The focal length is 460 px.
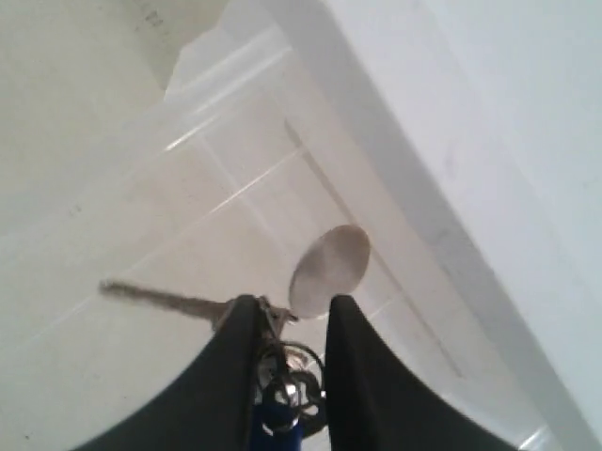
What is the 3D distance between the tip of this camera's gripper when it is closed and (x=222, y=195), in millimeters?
213

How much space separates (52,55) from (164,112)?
72mm

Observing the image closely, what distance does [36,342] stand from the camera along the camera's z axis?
28.2 centimetres

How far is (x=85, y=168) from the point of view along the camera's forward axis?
29.2cm

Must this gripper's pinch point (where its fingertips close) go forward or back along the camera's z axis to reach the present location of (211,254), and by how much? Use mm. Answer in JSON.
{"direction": "forward", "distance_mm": 200}

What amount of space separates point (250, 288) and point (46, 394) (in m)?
0.139

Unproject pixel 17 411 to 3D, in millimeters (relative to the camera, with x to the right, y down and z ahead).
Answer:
(-167, 122, 277)

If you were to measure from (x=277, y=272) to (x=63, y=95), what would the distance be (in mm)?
181

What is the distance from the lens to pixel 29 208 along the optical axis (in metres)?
0.281

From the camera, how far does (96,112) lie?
29.5 cm

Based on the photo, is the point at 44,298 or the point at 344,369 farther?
the point at 44,298

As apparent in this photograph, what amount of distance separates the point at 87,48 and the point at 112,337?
183 millimetres

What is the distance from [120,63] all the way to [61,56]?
3.4cm

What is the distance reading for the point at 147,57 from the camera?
30.6 centimetres

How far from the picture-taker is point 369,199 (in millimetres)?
366

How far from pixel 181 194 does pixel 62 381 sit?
135 millimetres

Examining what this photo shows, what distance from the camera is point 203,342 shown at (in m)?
0.318

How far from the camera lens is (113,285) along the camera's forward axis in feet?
0.976

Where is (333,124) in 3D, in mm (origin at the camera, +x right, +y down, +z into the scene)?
(26, -63, 355)

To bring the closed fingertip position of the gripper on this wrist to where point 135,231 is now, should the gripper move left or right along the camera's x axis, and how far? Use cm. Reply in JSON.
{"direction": "left", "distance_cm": 10.6}

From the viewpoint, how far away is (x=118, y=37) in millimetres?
300

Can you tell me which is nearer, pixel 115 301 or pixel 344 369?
pixel 344 369

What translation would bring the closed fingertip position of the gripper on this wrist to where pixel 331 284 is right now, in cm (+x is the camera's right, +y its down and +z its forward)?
(2.4, 2.6, 22.4)

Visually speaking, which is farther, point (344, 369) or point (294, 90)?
point (294, 90)

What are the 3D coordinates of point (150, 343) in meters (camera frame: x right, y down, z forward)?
(-0.098, 0.090, 0.305)
